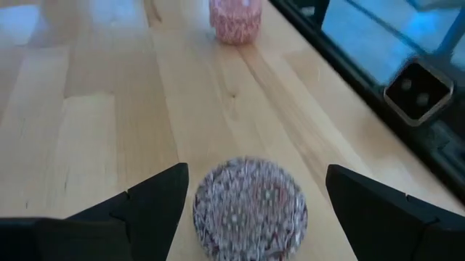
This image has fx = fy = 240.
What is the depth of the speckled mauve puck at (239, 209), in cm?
13.0
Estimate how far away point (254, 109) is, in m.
0.228
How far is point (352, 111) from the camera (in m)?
0.232
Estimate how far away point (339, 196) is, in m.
0.094
